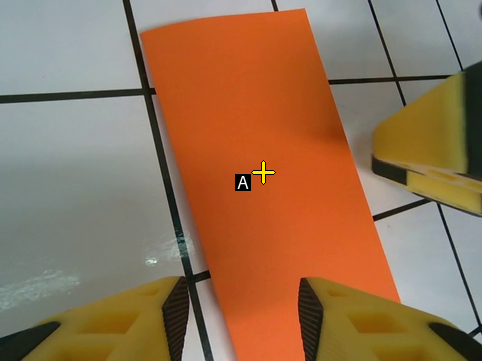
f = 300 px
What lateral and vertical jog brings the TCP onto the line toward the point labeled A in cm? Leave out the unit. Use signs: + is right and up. 1.2, 0.1
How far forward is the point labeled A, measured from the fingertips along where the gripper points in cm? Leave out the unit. 8.7
